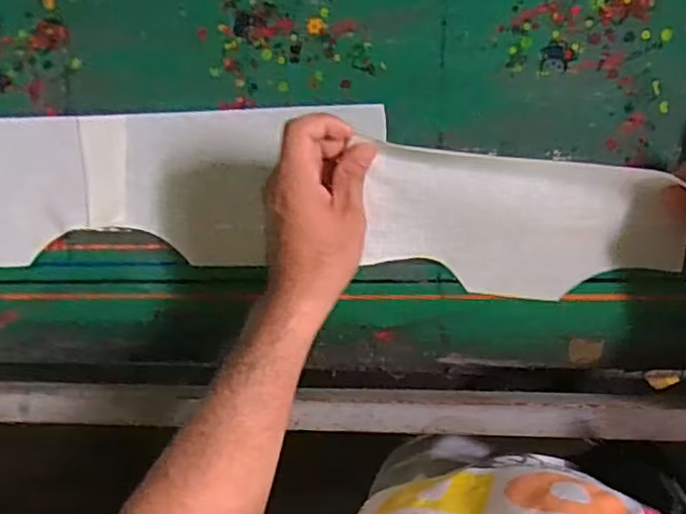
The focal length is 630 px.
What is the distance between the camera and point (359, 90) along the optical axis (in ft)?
1.923

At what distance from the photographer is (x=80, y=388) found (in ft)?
2.347

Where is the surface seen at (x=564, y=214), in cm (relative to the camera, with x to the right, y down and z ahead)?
(18.4, -3.5, 50.6)

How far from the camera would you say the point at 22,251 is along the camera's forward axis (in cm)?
68.8

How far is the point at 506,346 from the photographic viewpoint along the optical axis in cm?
52.6

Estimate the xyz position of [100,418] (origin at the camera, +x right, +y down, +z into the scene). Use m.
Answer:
(-0.245, 0.175, 0.711)

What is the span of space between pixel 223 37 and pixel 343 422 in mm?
359

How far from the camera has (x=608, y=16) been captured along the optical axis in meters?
0.518

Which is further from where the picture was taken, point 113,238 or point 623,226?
point 113,238

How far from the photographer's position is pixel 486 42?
551 millimetres

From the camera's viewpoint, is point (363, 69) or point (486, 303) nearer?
point (486, 303)

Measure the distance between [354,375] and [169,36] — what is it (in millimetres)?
345

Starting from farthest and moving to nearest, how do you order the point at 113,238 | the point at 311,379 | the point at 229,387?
the point at 113,238 → the point at 311,379 → the point at 229,387

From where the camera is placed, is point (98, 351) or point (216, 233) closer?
point (216, 233)

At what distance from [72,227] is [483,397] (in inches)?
16.46

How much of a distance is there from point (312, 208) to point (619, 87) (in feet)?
0.897

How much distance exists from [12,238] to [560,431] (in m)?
0.549

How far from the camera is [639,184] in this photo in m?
0.486

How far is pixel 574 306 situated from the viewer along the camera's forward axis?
0.509 m

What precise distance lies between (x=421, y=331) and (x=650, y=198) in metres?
0.222

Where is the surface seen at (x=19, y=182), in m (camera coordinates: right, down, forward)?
(-0.292, -0.062, 0.693)

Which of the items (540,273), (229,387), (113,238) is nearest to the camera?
(229,387)

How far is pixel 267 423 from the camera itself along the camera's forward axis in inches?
18.01
